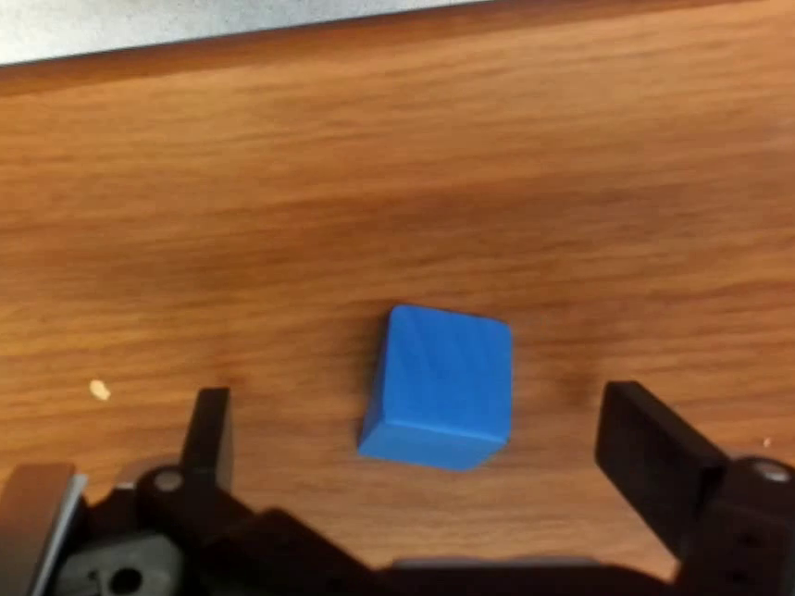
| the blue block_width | 1.2 inches |
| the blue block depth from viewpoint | 6.1 inches |
